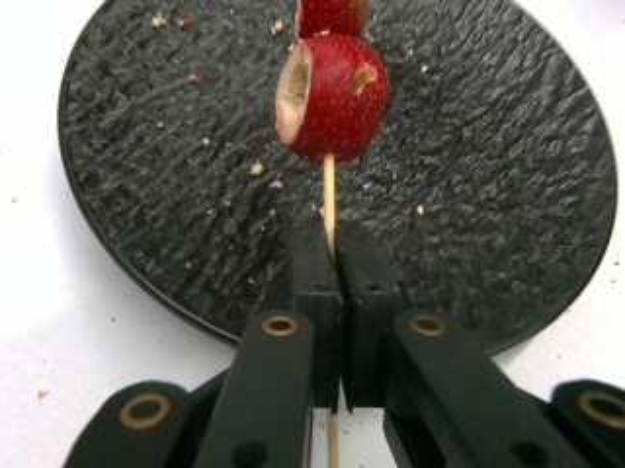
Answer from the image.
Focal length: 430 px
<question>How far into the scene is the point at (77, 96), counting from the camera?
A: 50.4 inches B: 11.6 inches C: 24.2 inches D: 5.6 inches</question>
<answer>D</answer>
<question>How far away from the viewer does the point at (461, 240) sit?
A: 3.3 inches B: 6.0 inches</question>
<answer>B</answer>
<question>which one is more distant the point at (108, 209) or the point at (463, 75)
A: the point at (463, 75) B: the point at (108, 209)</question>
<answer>A</answer>
